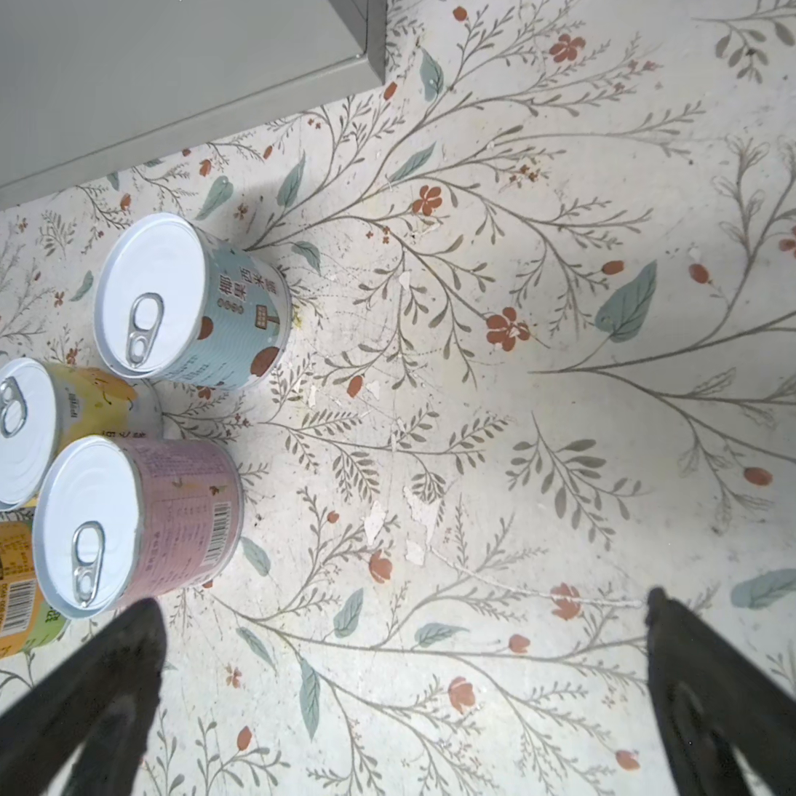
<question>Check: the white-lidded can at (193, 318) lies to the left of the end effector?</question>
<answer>yes</answer>
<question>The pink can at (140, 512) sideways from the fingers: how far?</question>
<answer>11.2 centimetres left</answer>
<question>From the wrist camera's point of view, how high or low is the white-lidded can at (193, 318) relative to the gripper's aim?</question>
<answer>0.1 centimetres up</answer>
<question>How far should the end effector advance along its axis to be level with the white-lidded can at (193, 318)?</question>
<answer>about 13.9 centimetres</answer>
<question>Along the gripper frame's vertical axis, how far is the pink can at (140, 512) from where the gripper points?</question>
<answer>6.5 centimetres down</answer>
